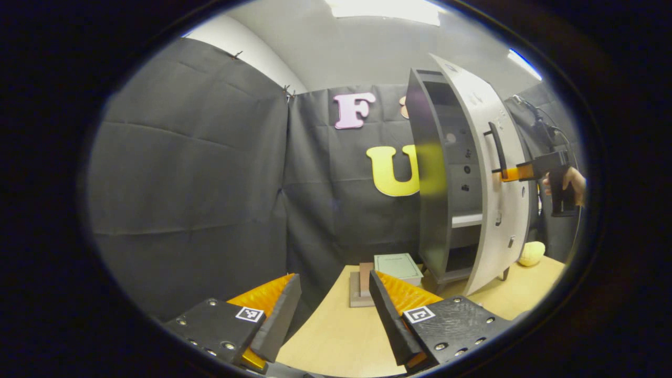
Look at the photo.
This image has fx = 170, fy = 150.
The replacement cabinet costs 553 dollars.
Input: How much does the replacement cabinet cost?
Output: The replacement cabinet costs 553 dollars.
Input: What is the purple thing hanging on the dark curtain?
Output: It is a decorative letter F.
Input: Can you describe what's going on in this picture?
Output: A fisheye view shows a two-fingered gripper over a light wooden table, with an open cabinet on the right and colorful letters on a black curtain behind.
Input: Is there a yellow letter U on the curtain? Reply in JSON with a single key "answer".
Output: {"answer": "yes"}
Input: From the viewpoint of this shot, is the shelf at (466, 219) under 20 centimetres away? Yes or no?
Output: no
